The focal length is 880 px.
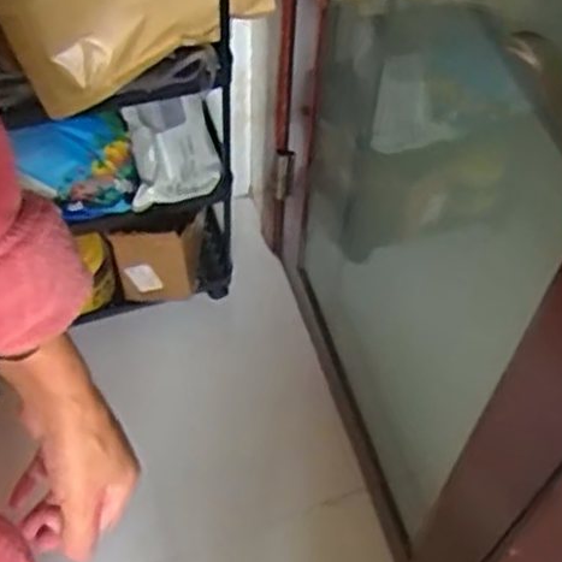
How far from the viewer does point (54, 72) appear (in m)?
0.925

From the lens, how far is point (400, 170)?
139.2 cm

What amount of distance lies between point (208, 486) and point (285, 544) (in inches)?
5.55

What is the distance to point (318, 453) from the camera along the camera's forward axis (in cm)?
138.0

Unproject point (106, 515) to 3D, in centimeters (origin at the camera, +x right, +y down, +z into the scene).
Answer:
(-11.3, 15.2, 60.6)

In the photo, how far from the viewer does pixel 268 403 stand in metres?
1.408

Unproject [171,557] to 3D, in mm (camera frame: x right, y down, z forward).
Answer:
(-153, 388, 1313)

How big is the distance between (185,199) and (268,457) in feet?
1.406

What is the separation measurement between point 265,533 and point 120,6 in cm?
78.7

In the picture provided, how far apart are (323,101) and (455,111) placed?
220 mm

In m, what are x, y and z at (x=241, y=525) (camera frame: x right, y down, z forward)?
(-0.055, 0.352, 1.336)

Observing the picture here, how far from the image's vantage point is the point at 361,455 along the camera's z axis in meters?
1.368

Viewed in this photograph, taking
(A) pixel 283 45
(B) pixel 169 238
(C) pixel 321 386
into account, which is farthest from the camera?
(C) pixel 321 386

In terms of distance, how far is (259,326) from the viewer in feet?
4.770

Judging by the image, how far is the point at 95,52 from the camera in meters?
0.932

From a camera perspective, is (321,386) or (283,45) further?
(321,386)

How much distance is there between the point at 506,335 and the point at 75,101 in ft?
2.667

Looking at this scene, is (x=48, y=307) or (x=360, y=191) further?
(x=360, y=191)

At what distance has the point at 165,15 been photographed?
0.943m

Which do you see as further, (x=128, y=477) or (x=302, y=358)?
(x=302, y=358)

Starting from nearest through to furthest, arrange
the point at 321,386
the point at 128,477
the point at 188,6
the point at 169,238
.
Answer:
the point at 128,477 → the point at 188,6 → the point at 169,238 → the point at 321,386

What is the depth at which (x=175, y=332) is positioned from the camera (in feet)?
4.696

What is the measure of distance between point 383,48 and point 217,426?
62.8cm
